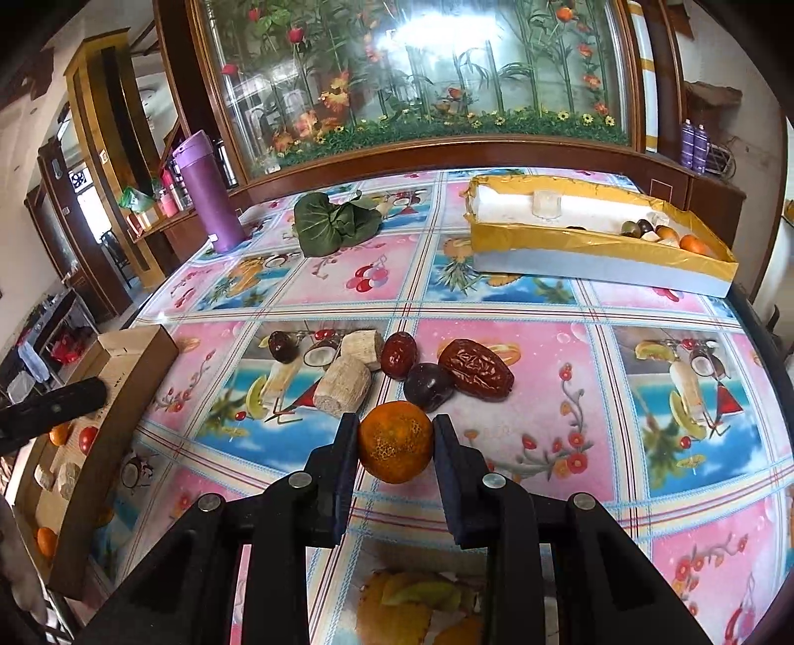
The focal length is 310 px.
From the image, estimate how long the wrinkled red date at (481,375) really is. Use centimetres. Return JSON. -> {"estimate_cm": 4.4}
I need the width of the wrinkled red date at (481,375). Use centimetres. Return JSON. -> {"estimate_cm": 2.8}
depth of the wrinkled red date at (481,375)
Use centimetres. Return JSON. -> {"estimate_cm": 15.9}
